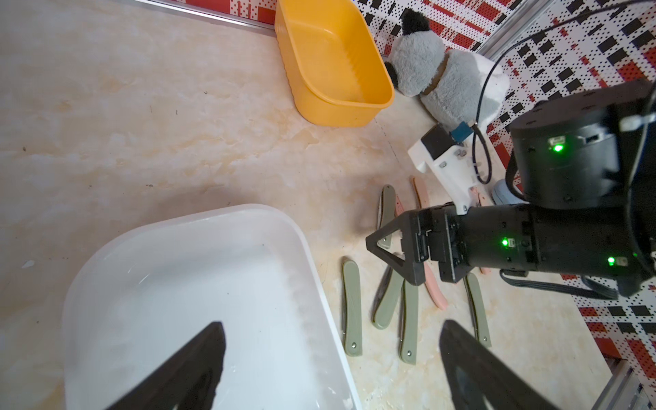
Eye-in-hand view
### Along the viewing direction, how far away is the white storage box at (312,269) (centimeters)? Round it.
21 centimeters

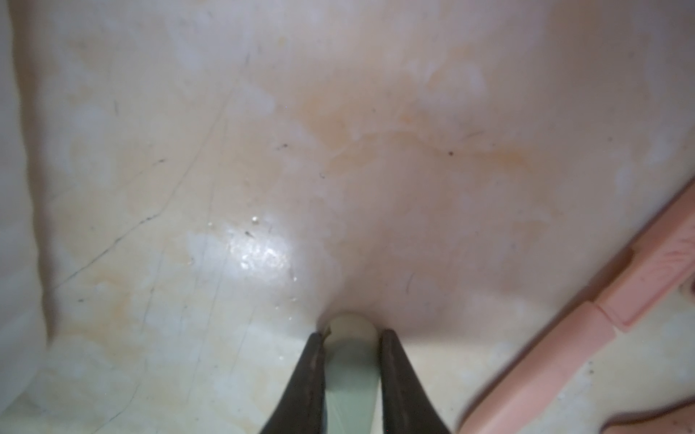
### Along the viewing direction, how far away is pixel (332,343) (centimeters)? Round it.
9 centimeters

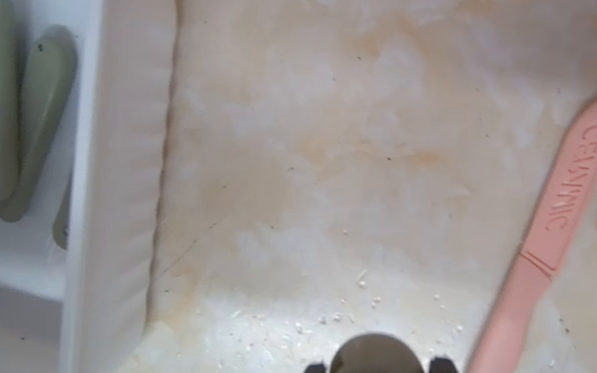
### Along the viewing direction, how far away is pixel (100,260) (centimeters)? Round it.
20 centimeters

